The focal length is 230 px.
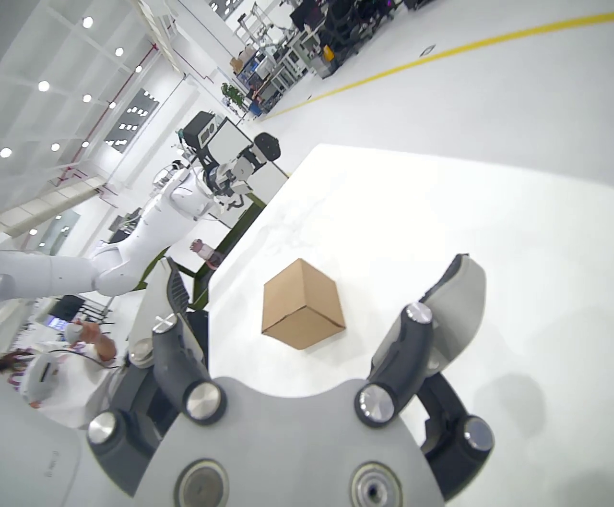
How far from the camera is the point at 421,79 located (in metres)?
1.71

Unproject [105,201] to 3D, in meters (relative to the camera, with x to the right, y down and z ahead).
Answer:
(-4.486, -0.823, 4.891)

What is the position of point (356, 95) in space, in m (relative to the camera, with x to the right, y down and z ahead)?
(0.550, -1.539, 2.428)

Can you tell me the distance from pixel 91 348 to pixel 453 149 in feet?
5.87

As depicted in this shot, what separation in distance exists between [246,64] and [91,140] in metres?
3.94

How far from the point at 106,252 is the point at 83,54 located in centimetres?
585.0

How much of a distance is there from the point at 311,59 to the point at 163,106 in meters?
3.83

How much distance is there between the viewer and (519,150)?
2.931 feet

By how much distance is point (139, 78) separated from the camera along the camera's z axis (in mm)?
5003

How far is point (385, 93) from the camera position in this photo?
2.00m

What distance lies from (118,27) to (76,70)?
3.850 ft

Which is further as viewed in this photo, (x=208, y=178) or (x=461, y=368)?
(x=208, y=178)

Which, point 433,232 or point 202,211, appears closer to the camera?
point 433,232

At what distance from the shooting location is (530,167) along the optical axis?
2.709 ft

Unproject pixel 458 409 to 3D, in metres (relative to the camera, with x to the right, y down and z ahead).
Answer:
(0.051, 0.057, 0.071)

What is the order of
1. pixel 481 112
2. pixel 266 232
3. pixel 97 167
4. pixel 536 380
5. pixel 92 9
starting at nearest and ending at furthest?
pixel 536 380 < pixel 266 232 < pixel 481 112 < pixel 92 9 < pixel 97 167

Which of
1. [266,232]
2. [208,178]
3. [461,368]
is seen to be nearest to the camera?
[461,368]

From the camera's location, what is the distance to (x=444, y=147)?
3.973 ft

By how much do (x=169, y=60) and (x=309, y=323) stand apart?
23.793ft

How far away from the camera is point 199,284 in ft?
3.79

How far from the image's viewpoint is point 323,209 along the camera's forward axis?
498 millimetres

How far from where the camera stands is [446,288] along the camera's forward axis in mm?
79

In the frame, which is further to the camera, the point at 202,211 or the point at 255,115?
the point at 255,115
